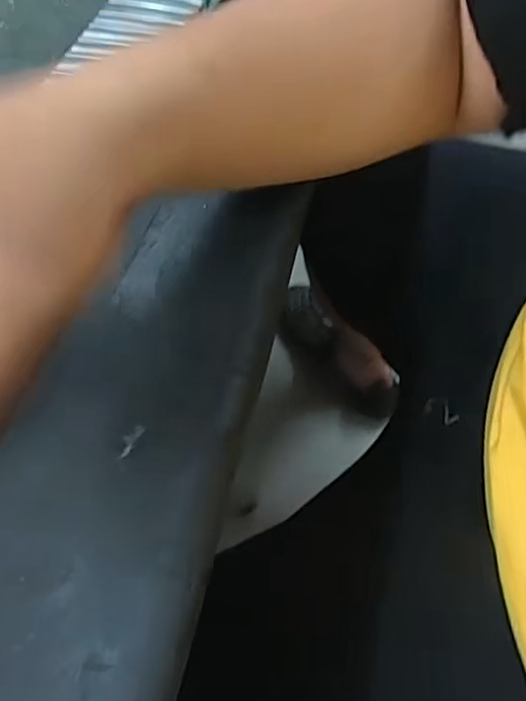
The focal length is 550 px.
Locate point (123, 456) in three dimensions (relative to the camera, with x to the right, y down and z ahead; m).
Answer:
(-0.061, 0.044, 0.239)

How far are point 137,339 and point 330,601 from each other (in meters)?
0.378

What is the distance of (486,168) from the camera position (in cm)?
45.2

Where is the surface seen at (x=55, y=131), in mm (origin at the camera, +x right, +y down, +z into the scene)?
(-55, -59, 135)

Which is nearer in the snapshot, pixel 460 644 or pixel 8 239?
pixel 8 239

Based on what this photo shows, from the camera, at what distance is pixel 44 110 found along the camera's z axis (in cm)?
13.8

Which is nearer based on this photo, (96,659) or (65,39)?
(96,659)

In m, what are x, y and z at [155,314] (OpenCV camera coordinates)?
(-0.055, -0.019, 0.272)

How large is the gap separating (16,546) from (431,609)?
41.9 cm

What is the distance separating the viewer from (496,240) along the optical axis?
19.43 inches

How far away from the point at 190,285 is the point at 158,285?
0.017 meters

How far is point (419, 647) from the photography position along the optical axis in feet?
1.695

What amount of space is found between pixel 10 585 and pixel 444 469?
1.466ft

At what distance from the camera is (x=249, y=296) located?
28.4 cm

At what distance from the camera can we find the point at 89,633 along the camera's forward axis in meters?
0.212

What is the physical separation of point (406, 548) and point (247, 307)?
1.213 feet

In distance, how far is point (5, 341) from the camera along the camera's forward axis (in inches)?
4.65

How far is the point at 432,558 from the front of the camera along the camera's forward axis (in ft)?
1.811

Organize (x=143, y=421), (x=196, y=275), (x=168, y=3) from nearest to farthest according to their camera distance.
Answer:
(x=143, y=421) → (x=196, y=275) → (x=168, y=3)

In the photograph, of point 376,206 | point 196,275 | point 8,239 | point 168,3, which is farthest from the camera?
point 376,206

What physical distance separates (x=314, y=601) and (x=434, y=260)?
0.327 meters

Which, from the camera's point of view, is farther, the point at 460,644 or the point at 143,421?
the point at 460,644

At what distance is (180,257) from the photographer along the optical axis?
0.284 metres
